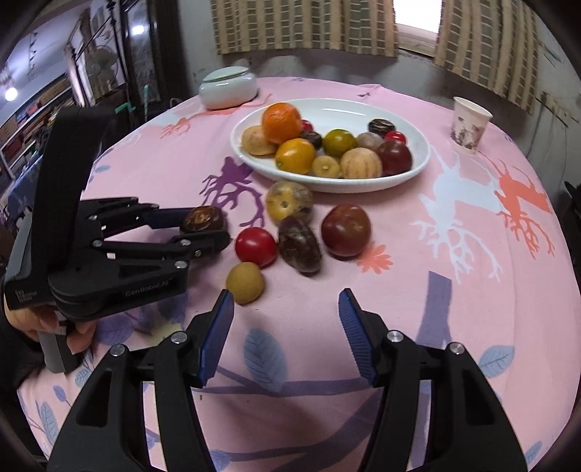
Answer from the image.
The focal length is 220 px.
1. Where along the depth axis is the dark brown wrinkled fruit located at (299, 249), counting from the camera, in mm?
145
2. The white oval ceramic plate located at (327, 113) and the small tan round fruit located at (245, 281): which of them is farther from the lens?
white oval ceramic plate
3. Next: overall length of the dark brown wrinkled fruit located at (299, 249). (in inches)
1.6
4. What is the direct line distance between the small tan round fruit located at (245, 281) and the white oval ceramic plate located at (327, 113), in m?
0.314
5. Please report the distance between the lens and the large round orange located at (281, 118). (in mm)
204
